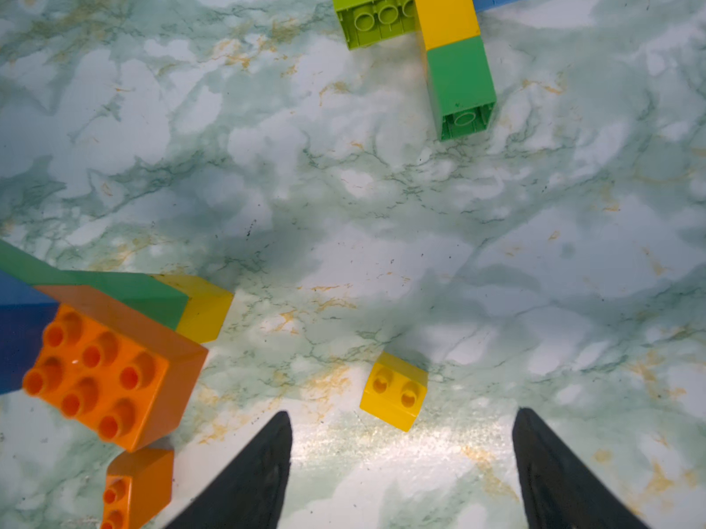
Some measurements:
Ranking the objects by how close they appear to the image's bottom edge, closest first, does the long green brick at (462, 91) rank above the yellow brick at (397, 384)? no
If the image were cropped to keep only x >= width / 2, would the long green brick at (462, 91) be cut out? no
If the orange brick at (118, 368) slid into the long green brick at (462, 91), which way would the long green brick at (462, 91) get knocked from the camera's view, right or left? right
If objects in the photo were listed from top to bottom, which of the long green brick at (462, 91) or the yellow brick at (397, 384) would come earlier? the long green brick
If a sensor reports each object's distance from the lens in meters, which reading would be higher, the yellow brick at (397, 384) or the orange brick at (118, 368)? the yellow brick
To bring the orange brick at (118, 368) toward the yellow brick at (397, 384), should the gripper drag it rightward in the image? yes
